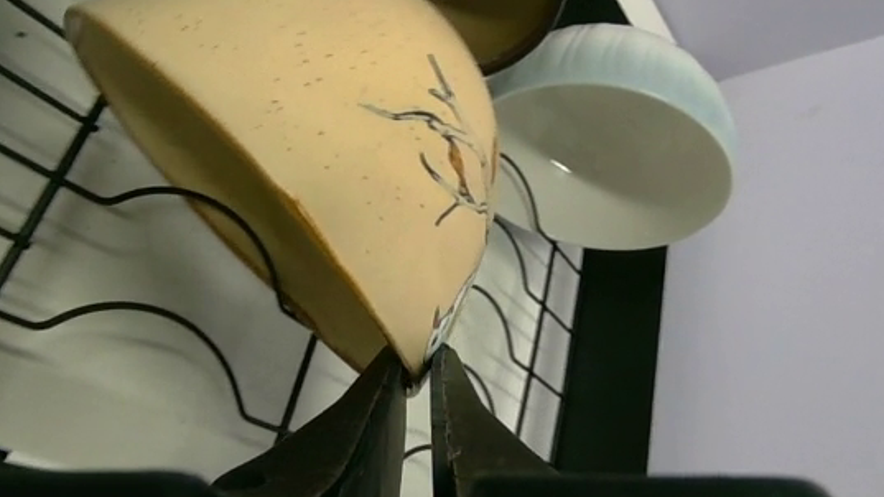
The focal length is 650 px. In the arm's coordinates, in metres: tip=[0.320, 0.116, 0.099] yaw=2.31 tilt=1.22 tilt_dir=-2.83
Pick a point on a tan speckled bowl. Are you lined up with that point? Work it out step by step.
Tan speckled bowl: pixel (298, 170)
Where the gripper would land, going straight down: (214, 366)
Offset right in the image ≈ -0.047 m, after correcting for the viewing angle (in raw pixels, the point is right of the landing spot)
Offset up in the image ≈ 0.030 m
Image right, in the arm's axes = (cos(yaw), sin(yaw)) = (cos(2.31), sin(2.31)) = (-0.674, 0.739)
Image up, in the arm's axes = (-sin(yaw), cos(yaw)) = (-0.739, -0.674)
Move = offset right × image right + offset up × image up = -0.047 × (-0.674, 0.739) + 0.030 × (-0.739, -0.674) = (0.010, -0.055) m
New position = tip + move = (0.320, 0.116) + (0.010, -0.055) = (0.330, 0.061) m
Length of the move = √(0.010² + (-0.055)²) = 0.056 m
Lined up (within 0.02 m)? 0.056 ≥ 0.02, so no
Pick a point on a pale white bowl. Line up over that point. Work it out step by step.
Pale white bowl: pixel (618, 137)
Where the gripper would land, going straight down: (214, 366)
Offset right in the image ≈ 0.134 m
Offset up in the image ≈ 0.096 m
Image right, in the arm's axes = (cos(yaw), sin(yaw)) = (cos(2.31), sin(2.31)) = (-0.674, 0.739)
Image up, in the arm's axes = (-sin(yaw), cos(yaw)) = (-0.739, -0.674)
Move = offset right × image right + offset up × image up = 0.134 × (-0.674, 0.739) + 0.096 × (-0.739, -0.674) = (-0.161, 0.034) m
New position = tip + move = (0.320, 0.116) + (-0.161, 0.034) = (0.159, 0.150) m
Length of the move = √((-0.161)² + 0.034²) = 0.165 m
Lined up before moving (within 0.02 m)? 0.165 ≥ 0.02, so no
